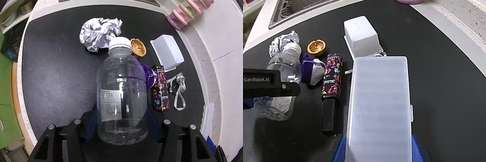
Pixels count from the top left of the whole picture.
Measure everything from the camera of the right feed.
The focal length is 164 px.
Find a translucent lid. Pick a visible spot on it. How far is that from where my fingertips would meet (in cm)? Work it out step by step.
Where the fingertips would meet: pixel (380, 144), depth: about 12.9 cm
Translucent lid: pixel (379, 115), depth: about 11.9 cm
Forward = object depth - fingertip depth = 11.9 - 12.9 = -1.0 cm
Right of the fingertips: about 0.0 cm
Down from the fingertips: about -2.4 cm
Straight-line distance = sqrt(forward^2 + right^2 + down^2) = sqrt((-1.0)^2 + 0.0^2 + (-2.4)^2) = 2.6 cm
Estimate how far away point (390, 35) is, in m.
0.288
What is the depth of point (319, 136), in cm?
19.7
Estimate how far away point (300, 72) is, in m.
0.220
